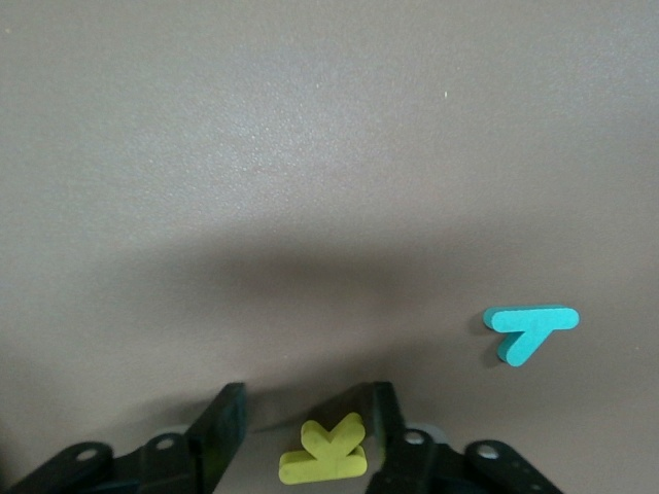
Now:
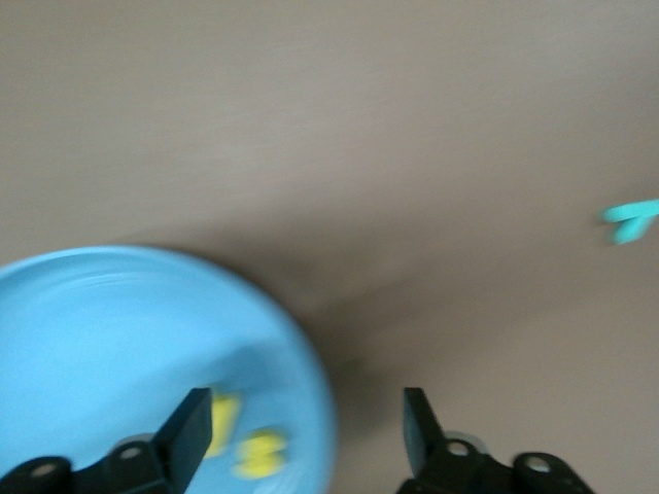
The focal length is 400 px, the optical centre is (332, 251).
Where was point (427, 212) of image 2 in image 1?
[201, 290]
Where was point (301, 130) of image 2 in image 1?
[8, 152]
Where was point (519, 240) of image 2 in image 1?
[346, 344]
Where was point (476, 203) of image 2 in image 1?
[279, 284]
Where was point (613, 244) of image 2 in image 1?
[496, 363]
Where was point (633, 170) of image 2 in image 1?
[533, 258]
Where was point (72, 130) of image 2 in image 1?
out of view
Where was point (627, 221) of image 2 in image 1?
[517, 334]
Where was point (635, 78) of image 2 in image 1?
[540, 125]
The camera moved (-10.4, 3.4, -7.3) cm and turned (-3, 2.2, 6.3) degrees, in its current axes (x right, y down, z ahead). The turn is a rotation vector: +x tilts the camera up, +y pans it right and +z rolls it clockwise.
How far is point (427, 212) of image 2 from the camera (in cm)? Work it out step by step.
Same point in image 1: (201, 290)
Lens distortion: small
Without the rotation = (201, 290) rotated by (3, -2.2, -6.3) degrees = (188, 284)
Parallax in x = 188 - 427 = -239 px
Pixels from centre = 188 - 332 = -144 px
Depth = (focal length * move right - pixels from centre * move ahead) / parallax = (400 * (-10.4) - (-144) * (-7.3)) / (-239) = (-4160 - 1051.2) / (-239) = -5211.2 / (-239) = 21.8 cm
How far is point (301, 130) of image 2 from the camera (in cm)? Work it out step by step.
Same point in image 1: (8, 152)
Lens distortion: small
Without the rotation = (8, 152) rotated by (3, -2.2, -6.3) degrees = (-33, 165)
Parallax in x = -33 - 301 = -334 px
Pixels from centre = -33 - 332 = -365 px
Depth = (focal length * move right - pixels from centre * move ahead) / parallax = (400 * (-10.4) - (-365) * (-7.3)) / (-334) = (-4160 - 2664.5) / (-334) = -6824.5 / (-334) = 20.4 cm
